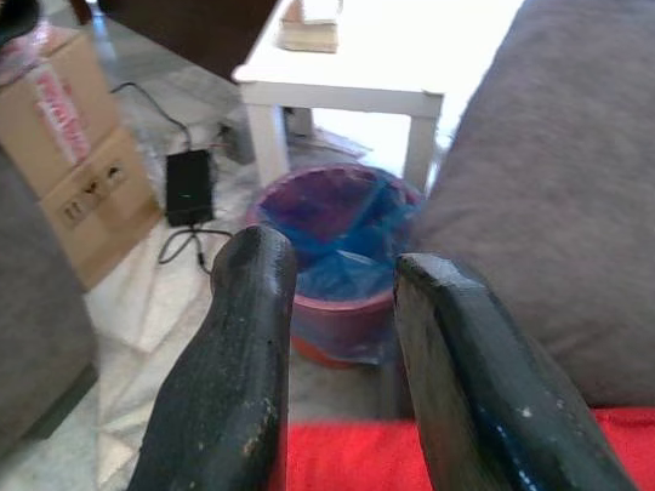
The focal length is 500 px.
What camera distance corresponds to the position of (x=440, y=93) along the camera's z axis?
72.3 centimetres

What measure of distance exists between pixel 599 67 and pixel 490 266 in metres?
0.205

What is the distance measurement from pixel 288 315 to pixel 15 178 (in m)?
0.566

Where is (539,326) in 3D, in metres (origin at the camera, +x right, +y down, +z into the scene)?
(0.116, 0.045, 0.274)

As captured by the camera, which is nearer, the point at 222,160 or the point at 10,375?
the point at 10,375

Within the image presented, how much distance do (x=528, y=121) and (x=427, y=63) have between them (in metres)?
0.479

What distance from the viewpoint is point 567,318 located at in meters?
0.269

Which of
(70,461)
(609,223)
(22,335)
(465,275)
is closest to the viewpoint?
(465,275)

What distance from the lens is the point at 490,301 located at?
75mm

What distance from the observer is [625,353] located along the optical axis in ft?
0.870

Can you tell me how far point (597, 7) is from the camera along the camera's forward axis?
463 mm

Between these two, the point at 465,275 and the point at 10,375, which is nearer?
the point at 465,275

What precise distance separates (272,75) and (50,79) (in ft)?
1.089

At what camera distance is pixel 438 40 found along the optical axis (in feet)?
2.696

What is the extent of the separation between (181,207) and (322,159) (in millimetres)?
335

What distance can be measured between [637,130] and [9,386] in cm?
72.1

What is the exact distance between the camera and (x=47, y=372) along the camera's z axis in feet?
2.181

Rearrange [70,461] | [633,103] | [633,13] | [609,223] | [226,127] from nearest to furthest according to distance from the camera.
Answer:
[609,223]
[633,103]
[633,13]
[70,461]
[226,127]

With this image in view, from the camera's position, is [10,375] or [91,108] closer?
[10,375]

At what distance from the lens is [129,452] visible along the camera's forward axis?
0.743 metres

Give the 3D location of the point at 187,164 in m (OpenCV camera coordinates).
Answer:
(-0.308, -0.178, 1.066)

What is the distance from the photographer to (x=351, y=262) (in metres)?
0.695

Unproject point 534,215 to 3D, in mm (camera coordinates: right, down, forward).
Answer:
(121, -18, 293)
